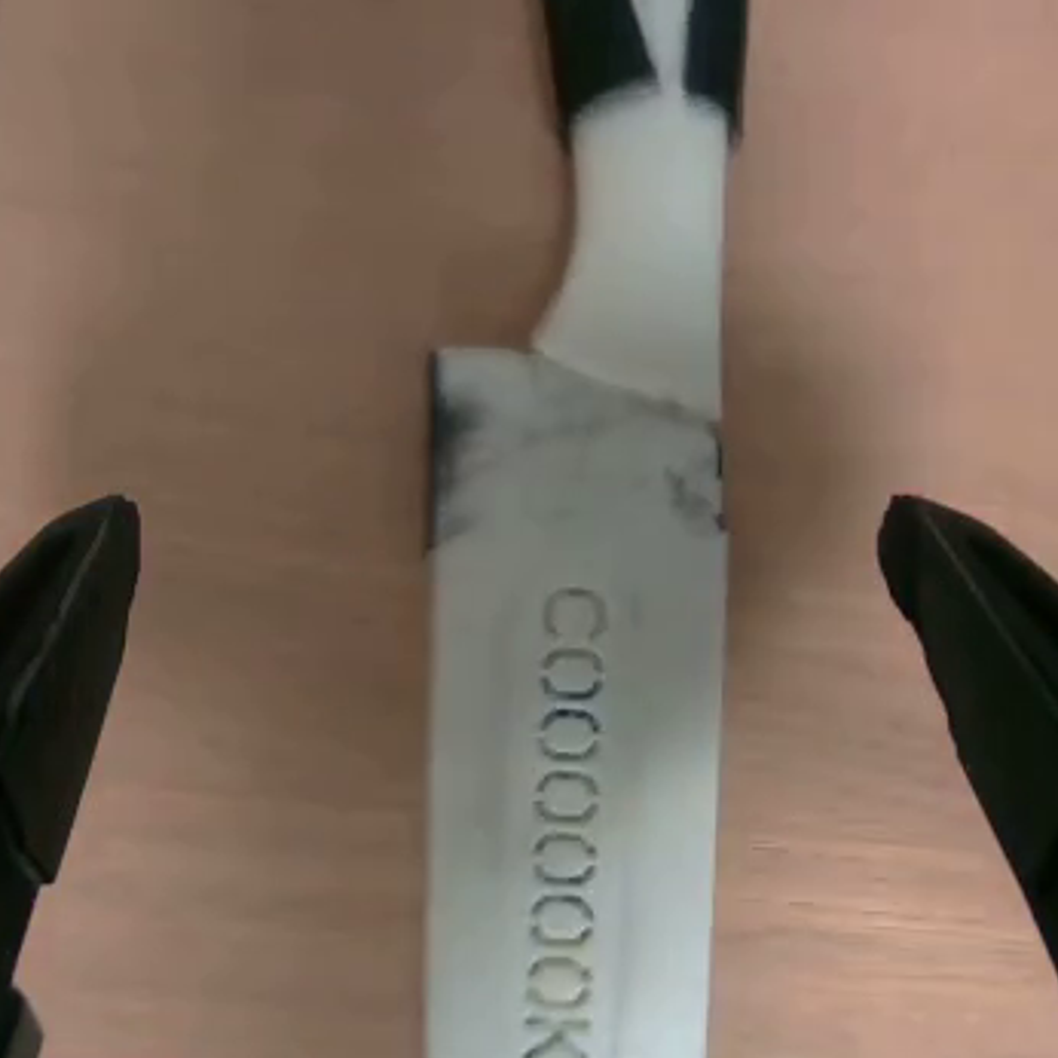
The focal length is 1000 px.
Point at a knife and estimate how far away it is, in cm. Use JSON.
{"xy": [579, 469], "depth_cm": 16.4}
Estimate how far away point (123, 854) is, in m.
0.168
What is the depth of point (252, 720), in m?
0.171
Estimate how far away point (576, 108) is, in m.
0.172
